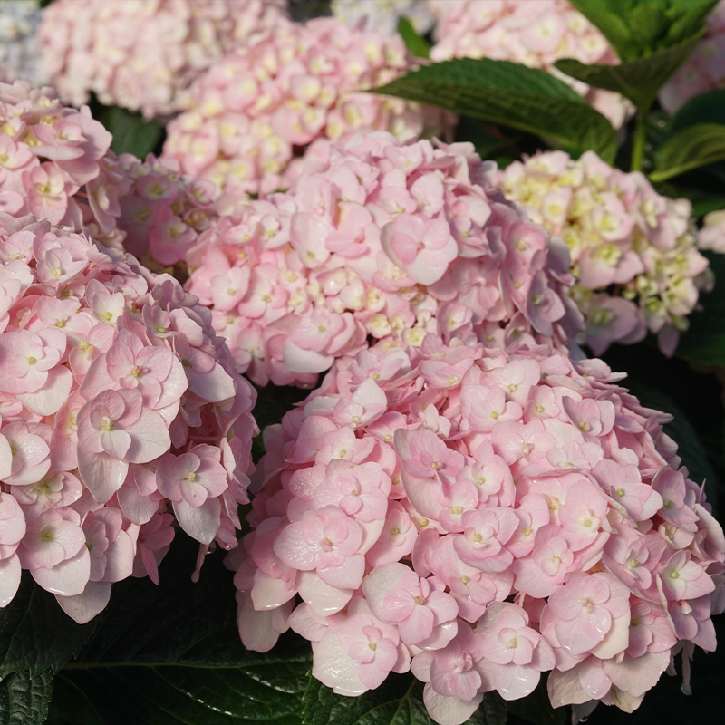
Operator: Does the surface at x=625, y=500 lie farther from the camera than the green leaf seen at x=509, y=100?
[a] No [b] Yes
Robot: [a] No
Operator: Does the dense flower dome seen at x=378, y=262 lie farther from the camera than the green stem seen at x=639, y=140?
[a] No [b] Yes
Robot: [a] No
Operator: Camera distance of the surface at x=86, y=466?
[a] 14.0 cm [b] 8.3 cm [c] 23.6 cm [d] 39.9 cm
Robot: [d] 39.9 cm
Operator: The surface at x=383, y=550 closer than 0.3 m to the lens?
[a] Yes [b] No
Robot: [b] No
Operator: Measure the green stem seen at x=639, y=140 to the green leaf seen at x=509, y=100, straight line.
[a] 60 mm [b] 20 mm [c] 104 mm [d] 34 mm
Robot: [c] 104 mm
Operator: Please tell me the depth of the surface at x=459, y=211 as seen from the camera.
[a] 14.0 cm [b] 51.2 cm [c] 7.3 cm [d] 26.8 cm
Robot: [b] 51.2 cm
